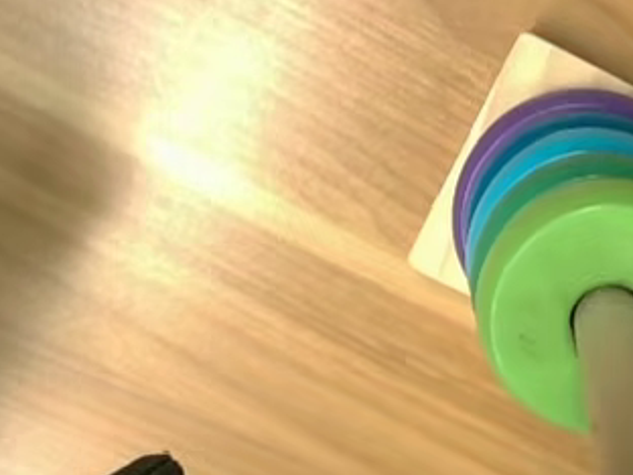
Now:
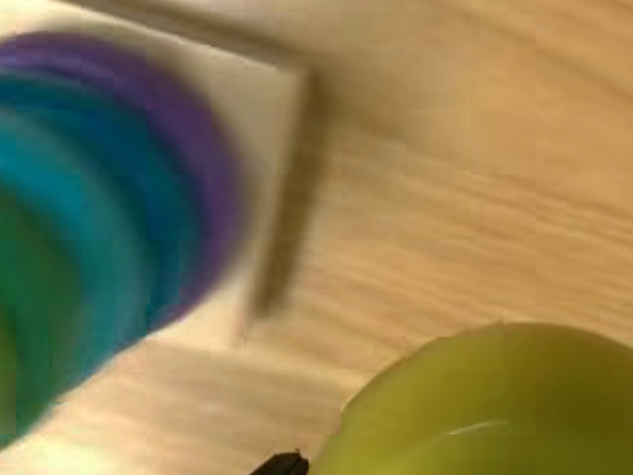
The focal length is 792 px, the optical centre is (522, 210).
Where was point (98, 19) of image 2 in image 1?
[625, 86]
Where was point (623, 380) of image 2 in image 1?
on the gripper
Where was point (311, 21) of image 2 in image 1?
out of view
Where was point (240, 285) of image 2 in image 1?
out of view
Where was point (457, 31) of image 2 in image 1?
out of view
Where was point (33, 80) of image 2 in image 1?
out of view
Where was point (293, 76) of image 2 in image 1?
out of view
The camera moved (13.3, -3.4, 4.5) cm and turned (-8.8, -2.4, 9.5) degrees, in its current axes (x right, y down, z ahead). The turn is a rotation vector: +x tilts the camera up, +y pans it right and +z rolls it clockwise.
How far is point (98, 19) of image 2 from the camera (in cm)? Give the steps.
Match in image 1: (625, 86)
Lens distortion: small
Without the rotation = (625, 86) rotated by (8.8, 2.4, -9.5) degrees = (630, -62)
Disparity in x = 630 - 98 = 532 px
Pixels from centre = 630 - 522 = 108 px
Depth = (focal length * move right - pixels from centre * move ahead) / disparity = (792 * 13.3 - 108 * 4.5) / 532 = (10533.6 - 486) / 532 = 10047.6 / 532 = 18.9 cm
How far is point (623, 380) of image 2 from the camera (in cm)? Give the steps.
Match in image 1: it moves with the camera, so can't triangulate
Depth by eye: about 8.2 cm
